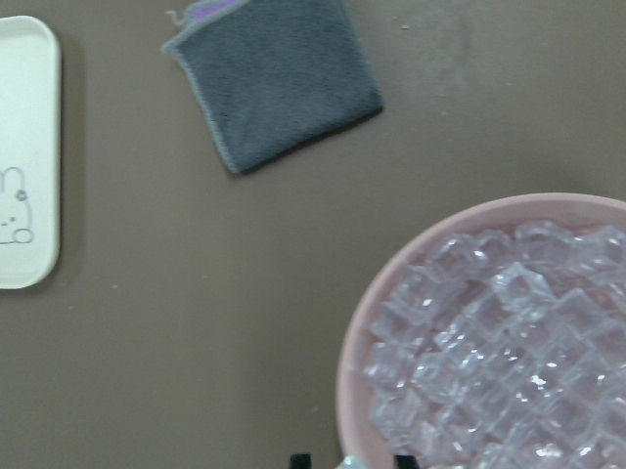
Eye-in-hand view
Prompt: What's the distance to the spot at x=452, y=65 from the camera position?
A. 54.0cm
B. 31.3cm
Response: B

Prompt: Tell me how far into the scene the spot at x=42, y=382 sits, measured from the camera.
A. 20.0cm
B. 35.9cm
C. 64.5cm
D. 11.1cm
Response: B

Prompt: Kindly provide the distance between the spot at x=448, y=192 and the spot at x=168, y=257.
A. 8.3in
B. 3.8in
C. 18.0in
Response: A

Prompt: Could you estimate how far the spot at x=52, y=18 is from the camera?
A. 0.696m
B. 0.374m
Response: B

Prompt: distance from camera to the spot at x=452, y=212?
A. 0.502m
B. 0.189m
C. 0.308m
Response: C

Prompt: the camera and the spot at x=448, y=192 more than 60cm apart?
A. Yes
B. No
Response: B

